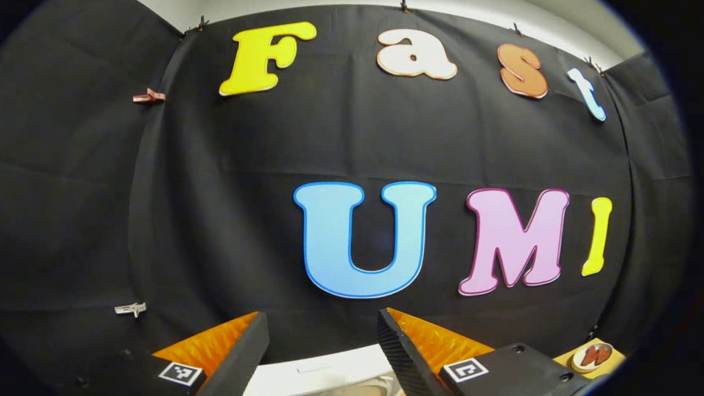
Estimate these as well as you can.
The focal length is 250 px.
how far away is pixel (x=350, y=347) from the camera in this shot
about 51.9 cm

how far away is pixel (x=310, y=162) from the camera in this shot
about 57.2 cm

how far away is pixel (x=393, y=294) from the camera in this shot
about 53.6 cm

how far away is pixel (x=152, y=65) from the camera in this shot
about 52.1 cm

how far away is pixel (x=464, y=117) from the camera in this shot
about 58.8 cm

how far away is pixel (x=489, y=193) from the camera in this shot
about 55.8 cm

